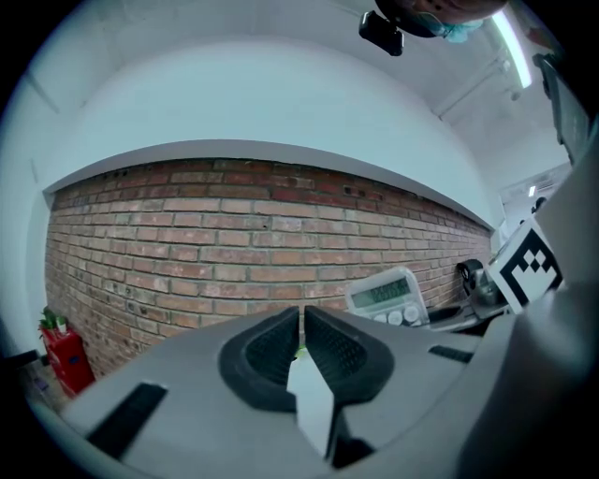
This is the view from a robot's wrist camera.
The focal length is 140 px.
Q: Less than 3 inches from the camera: is that where the calculator at (386, 296) is?
A: no
Q: Can you estimate how far the spot at (401, 140) is from the calculator at (386, 296), in inches? Answer in a sentence.
A: The direct distance between the calculator at (386, 296) and the spot at (401, 140) works out to 32.7 inches.
Q: I'd like the distance from the camera to the spot at (193, 175). Report lengths in inches. Answer in a sentence.
A: The depth of the spot at (193, 175) is 17.1 inches.
Q: Looking at this photo, would you say the spot at (401, 140) is nearer to the camera than the spot at (224, 247)?
A: no
